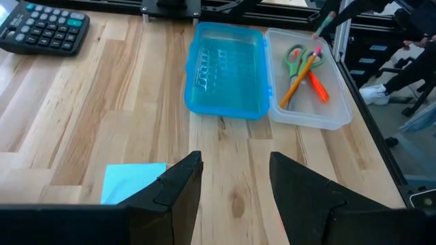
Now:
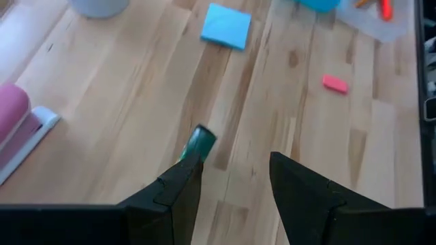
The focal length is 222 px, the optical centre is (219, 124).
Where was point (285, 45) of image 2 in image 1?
[220, 185]
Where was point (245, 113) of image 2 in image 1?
out of view
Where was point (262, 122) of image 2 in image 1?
out of view
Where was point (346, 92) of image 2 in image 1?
hidden
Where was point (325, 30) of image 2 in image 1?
[263, 141]
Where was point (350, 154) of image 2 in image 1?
out of view
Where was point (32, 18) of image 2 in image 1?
out of view
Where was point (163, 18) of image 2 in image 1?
hidden
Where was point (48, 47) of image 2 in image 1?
out of view
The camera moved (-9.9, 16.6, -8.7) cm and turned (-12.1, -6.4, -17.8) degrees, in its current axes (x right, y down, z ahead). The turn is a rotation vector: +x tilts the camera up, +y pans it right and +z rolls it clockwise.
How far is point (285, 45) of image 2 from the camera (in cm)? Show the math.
In image 1: (220, 185)
Lens distortion: small
Corrected for the turn = (220, 185) rotated by (12.1, 6.4, 17.8) degrees = (233, 139)
Disparity in y = 139 − 45 = 94 px
Pixels from centre = 139 − 124 = 15 px
Depth = (focal length × move down − pixels from centre × move ahead) ÷ disparity = (222 × 16.6 − 15 × (-8.7)) ÷ 94 = (3685.2 − (-130.5)) ÷ 94 = 3815.7 ÷ 94 = 40.6 cm
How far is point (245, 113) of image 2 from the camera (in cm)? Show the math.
In image 1: out of view, so can't triangulate
Estimated depth ≈ 34.9 cm
